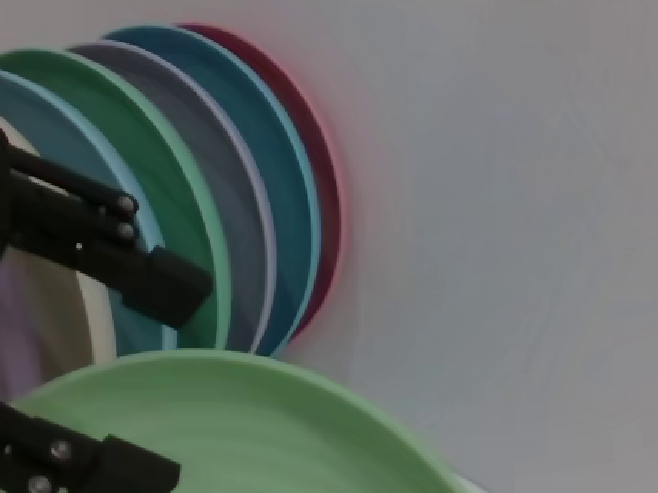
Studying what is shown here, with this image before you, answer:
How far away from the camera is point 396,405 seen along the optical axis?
0.54m

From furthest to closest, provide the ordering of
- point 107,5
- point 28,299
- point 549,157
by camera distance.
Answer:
1. point 107,5
2. point 549,157
3. point 28,299

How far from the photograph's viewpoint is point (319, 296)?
1.643ft

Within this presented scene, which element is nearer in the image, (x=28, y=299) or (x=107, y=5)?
(x=28, y=299)

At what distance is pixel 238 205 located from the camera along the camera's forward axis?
0.43m

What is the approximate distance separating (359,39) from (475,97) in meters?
0.07

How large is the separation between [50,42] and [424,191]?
0.28 meters

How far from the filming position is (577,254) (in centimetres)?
44.3

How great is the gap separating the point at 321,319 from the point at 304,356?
0.106ft

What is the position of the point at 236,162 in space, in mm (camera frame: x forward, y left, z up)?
(429, 42, 38)

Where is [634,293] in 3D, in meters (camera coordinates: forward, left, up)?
(0.433, -0.141, -0.022)

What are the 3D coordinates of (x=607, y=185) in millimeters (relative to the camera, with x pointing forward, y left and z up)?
(424, -126, 27)

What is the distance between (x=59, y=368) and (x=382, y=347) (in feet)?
0.73

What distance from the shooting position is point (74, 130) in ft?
1.24

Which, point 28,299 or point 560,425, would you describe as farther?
point 560,425

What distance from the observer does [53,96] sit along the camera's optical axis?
389 mm

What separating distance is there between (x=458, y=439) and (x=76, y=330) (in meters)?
0.25

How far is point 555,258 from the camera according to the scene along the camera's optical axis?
17.70 inches

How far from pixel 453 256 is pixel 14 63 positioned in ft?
0.76

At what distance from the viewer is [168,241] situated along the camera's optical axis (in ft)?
1.31

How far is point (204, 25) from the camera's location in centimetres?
51.1

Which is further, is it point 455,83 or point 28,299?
point 455,83

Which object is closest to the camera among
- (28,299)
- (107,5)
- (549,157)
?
(28,299)
